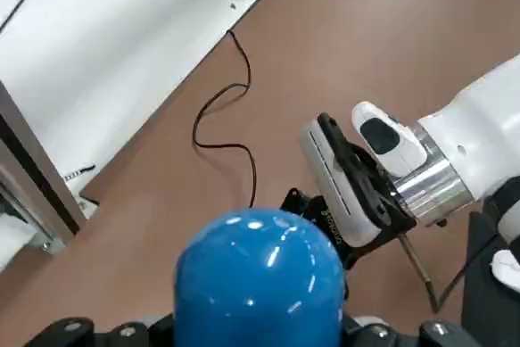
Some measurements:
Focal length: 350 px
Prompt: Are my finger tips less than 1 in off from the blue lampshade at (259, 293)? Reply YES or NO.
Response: NO.

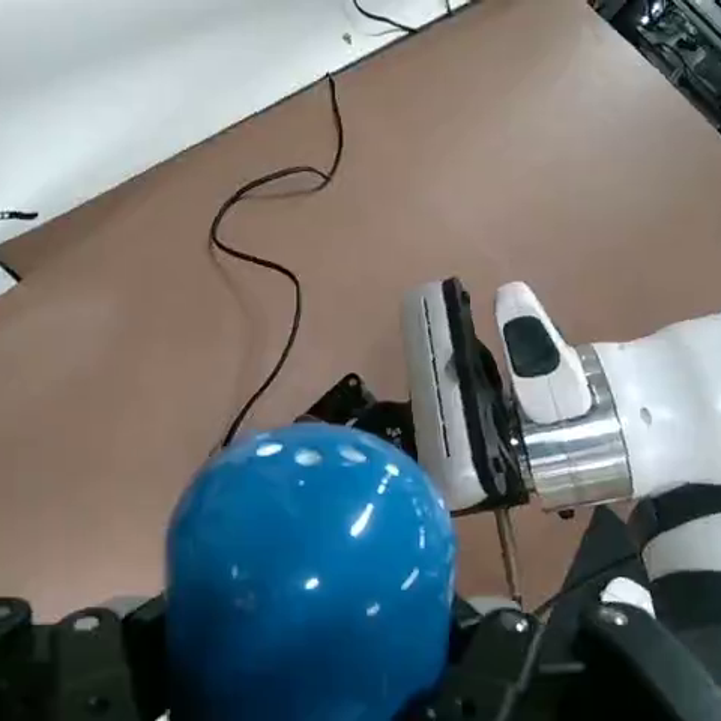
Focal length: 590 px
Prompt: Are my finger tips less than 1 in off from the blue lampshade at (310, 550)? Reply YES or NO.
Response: NO.

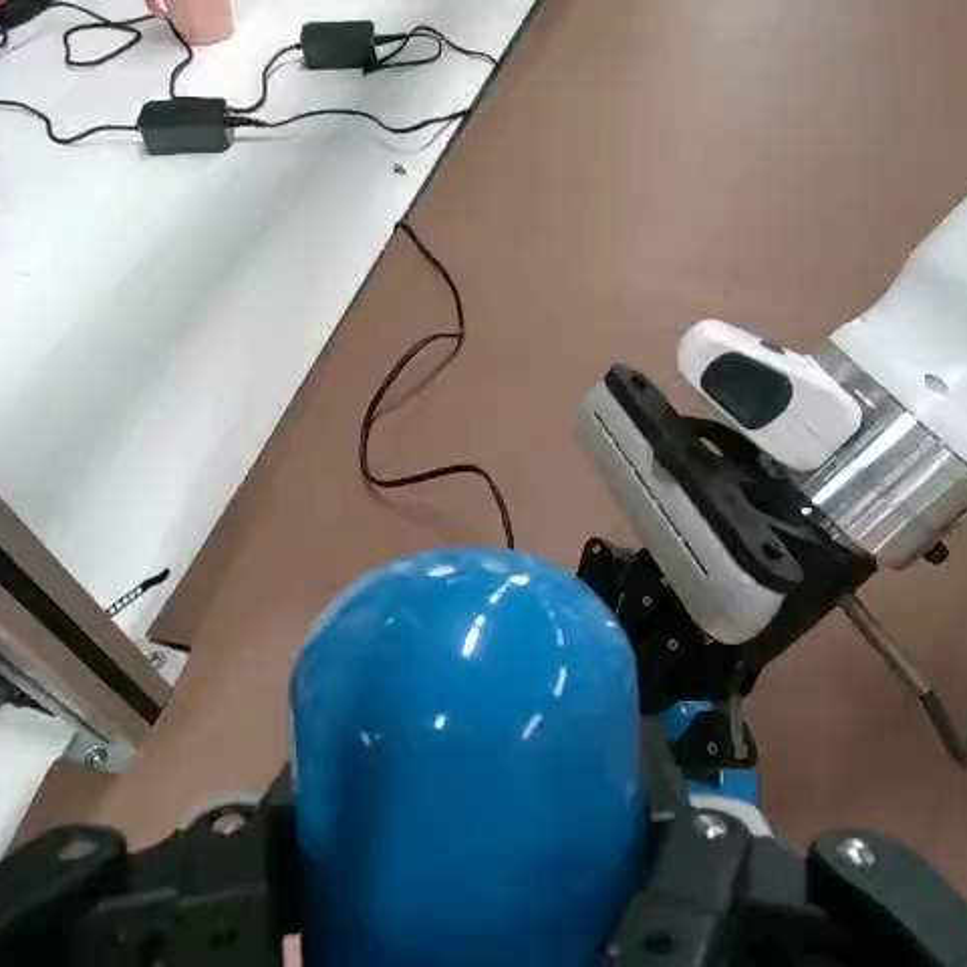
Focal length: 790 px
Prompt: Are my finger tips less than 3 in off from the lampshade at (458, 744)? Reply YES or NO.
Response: YES.

